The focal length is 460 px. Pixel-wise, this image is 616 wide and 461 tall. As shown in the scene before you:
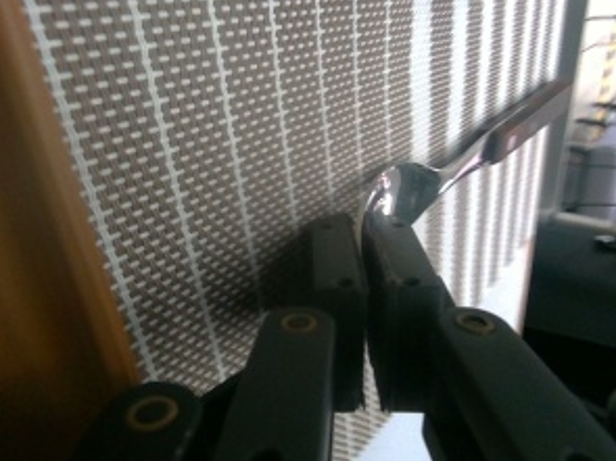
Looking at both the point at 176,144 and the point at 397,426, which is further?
the point at 397,426

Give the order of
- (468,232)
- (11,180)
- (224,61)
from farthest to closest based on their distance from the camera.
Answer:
(468,232) > (224,61) > (11,180)

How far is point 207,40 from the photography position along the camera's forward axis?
6.5 centimetres

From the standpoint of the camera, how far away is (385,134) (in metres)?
0.111

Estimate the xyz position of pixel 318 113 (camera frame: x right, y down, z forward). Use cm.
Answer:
(0.2, -2.3, 8.9)

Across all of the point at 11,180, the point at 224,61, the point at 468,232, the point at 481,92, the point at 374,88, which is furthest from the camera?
the point at 468,232

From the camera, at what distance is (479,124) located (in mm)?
159

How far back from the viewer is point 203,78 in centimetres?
6.6

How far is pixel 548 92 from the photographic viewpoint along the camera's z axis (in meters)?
0.204

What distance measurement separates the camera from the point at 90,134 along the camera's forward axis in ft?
0.186

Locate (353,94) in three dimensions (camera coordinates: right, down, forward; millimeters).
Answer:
(10, -29, 96)

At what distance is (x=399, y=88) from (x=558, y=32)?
148 mm

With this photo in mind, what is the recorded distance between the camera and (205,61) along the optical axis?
6.6 centimetres

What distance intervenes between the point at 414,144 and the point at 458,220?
5.1cm

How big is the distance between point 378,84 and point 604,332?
82.36 inches

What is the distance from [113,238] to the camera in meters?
0.063

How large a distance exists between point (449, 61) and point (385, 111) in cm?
3.5

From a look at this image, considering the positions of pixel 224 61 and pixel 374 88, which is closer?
pixel 224 61

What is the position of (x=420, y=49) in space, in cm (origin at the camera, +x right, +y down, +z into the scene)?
(2.8, -4.6, 11.3)

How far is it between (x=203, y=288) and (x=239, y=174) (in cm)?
2.0

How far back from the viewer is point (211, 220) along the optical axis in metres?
0.075

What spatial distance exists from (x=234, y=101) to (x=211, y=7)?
1.4 cm

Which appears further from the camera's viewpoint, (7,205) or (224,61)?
(224,61)
